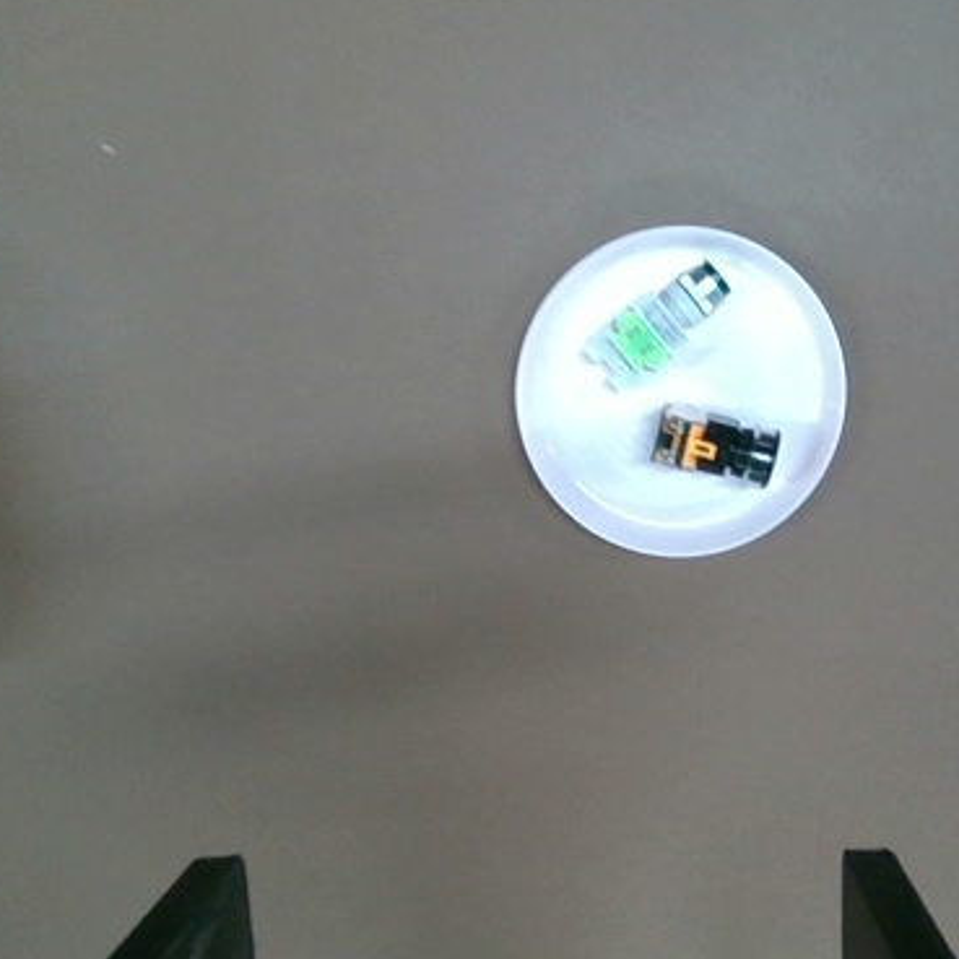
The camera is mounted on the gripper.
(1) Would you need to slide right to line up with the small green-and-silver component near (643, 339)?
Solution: Yes
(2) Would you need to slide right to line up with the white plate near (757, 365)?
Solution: Yes
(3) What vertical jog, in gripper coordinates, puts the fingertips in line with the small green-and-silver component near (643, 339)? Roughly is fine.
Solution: You'd move 0.10m up.
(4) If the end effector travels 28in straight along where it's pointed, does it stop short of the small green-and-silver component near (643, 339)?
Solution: No
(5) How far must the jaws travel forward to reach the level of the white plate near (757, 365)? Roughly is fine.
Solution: Still 0.42m.
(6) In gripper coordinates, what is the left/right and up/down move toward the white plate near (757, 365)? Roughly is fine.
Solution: Shift 0.10m right and 0.09m up.
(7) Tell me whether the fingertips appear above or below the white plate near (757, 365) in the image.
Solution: In the image, the fingertips are below the white plate near (757, 365).
